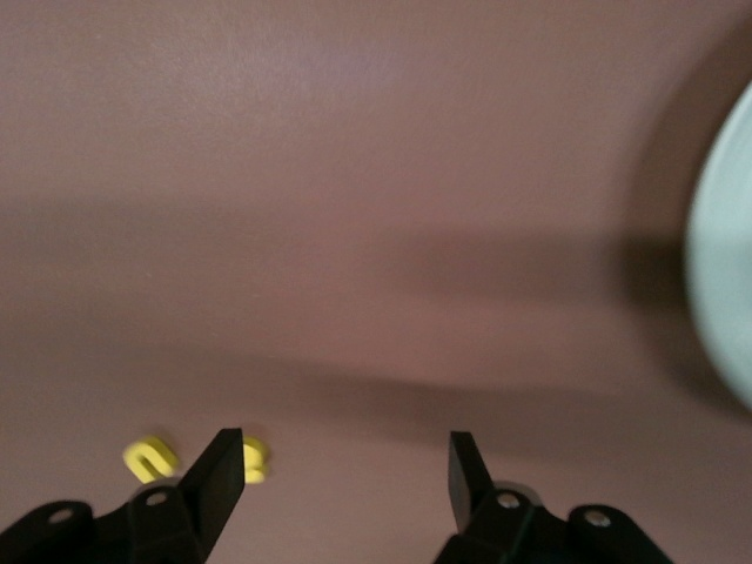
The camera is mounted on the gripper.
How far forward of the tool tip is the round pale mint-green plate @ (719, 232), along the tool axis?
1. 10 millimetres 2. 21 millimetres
2. 21 millimetres
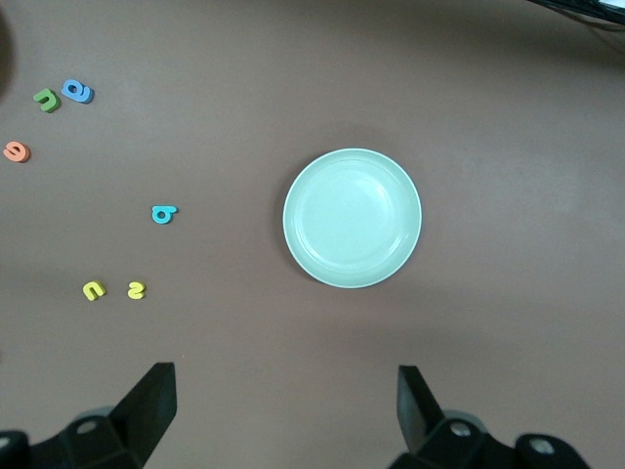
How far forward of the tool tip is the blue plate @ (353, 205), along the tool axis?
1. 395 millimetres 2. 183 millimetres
1. 395 millimetres
